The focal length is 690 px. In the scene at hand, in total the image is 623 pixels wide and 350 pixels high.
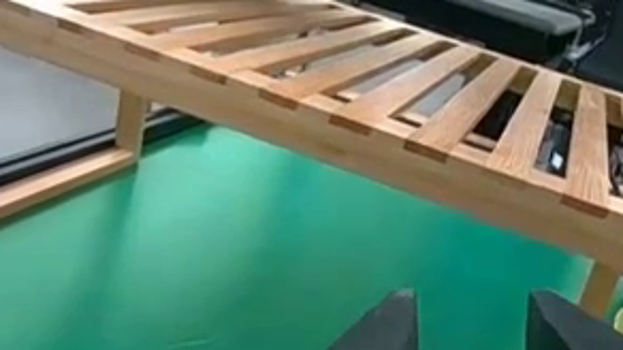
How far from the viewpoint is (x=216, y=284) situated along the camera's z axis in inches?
16.94

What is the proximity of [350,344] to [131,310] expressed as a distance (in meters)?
0.327

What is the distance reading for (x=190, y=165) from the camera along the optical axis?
587 millimetres

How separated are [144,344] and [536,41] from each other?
899mm

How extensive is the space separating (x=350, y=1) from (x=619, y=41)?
668 millimetres

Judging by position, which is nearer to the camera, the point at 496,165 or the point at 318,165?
the point at 496,165

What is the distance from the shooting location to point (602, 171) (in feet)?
0.773

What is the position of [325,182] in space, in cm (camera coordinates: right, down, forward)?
(1.4, 0.7, 61.5)

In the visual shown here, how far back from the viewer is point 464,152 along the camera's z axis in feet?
0.722

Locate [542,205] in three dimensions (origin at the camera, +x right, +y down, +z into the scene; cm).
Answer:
(7.3, 1.0, 20.9)

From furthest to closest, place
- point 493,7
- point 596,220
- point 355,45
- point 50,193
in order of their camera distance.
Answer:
point 493,7 → point 50,193 → point 355,45 → point 596,220

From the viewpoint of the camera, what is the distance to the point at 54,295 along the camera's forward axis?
39.0cm

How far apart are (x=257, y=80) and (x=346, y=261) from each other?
0.886ft

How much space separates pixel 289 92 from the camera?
0.775 ft

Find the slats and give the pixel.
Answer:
(365, 30)

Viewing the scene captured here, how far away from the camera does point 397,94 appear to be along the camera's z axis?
0.270 metres

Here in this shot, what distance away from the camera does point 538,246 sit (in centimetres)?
59.1

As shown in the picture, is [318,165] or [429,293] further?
[318,165]
